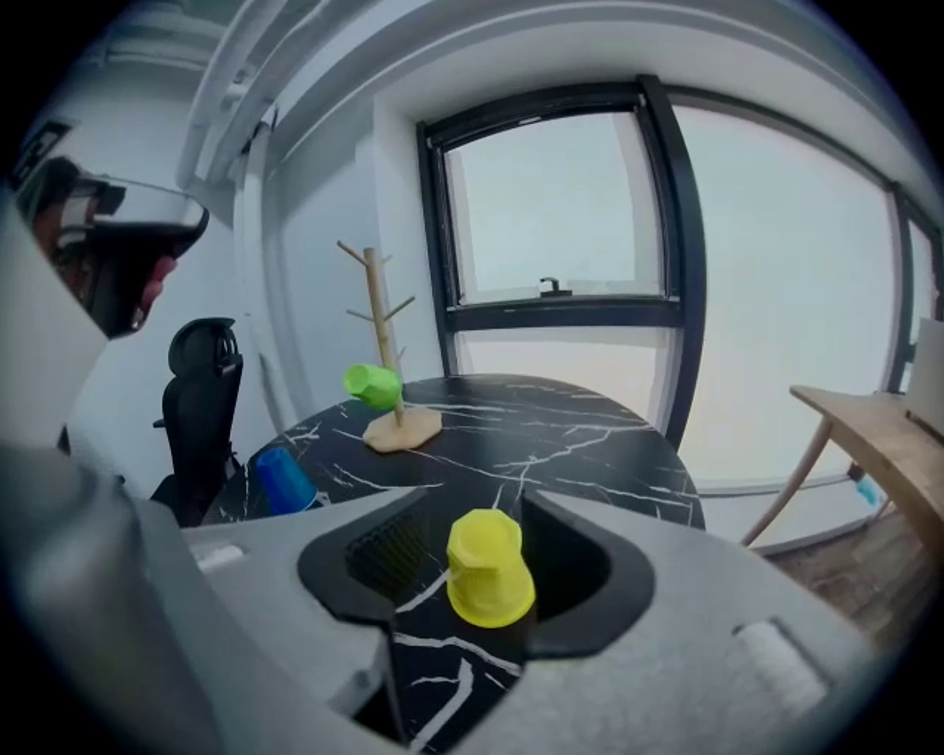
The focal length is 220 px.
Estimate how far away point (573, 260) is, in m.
0.73
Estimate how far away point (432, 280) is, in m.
0.85
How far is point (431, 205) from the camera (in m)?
0.75
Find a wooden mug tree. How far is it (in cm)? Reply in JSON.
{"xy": [404, 428], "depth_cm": 40.8}
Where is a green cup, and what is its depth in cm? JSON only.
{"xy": [372, 384], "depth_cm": 30.1}
